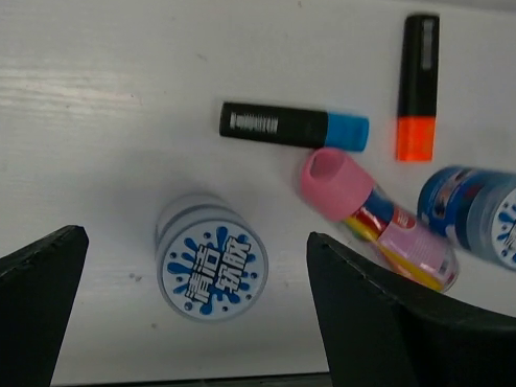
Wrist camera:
Set the gripper width for the blue-capped marker at pixel (310,129): how wide is it, in cm? 3 cm
wondering how long the orange-capped marker at pixel (417,100) is
Report lengths in cm. 10 cm
From end to end, how long is the blue-capped marker at pixel (310,129), in cm? 11 cm
Is the orange-capped marker at pixel (417,100) small enough across to fit a 6 cm opening? yes
How far does the camera sit from the blue-capped marker at pixel (310,129), in cm? 28 cm
